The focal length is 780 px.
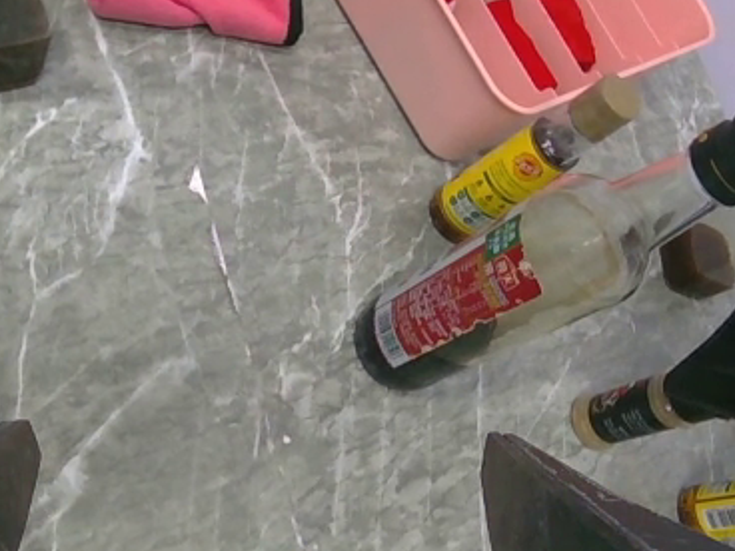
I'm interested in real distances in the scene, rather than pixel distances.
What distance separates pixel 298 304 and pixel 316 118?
0.139 metres

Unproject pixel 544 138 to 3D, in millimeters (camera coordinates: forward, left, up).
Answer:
(484, -103, 80)

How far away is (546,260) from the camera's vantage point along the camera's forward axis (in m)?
0.363

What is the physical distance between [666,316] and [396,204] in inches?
10.47

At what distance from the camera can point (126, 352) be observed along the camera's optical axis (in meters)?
0.404

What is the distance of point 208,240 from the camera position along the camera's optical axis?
458mm

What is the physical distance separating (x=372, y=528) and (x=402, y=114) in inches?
11.78

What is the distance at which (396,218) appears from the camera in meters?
0.545

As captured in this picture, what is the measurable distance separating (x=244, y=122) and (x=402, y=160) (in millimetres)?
121

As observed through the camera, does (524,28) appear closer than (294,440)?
No

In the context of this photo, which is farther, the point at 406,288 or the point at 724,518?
the point at 724,518

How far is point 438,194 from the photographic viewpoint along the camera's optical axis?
56.0cm

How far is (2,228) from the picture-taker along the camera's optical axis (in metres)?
0.394

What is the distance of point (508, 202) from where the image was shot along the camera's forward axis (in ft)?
1.707

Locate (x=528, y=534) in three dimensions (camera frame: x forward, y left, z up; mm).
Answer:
(121, -25, -40)

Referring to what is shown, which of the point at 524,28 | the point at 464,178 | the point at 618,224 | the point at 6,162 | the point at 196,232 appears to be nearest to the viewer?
the point at 618,224

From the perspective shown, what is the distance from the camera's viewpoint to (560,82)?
2.009 ft

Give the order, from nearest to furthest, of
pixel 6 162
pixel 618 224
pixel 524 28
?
pixel 618 224
pixel 6 162
pixel 524 28

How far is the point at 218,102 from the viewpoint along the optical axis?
0.501m

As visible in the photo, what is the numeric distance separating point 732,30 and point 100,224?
71.8cm

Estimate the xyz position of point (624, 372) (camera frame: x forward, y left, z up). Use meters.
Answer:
(0.613, -0.195, -0.075)

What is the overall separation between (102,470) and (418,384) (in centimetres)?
19.4

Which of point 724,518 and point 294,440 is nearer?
point 294,440
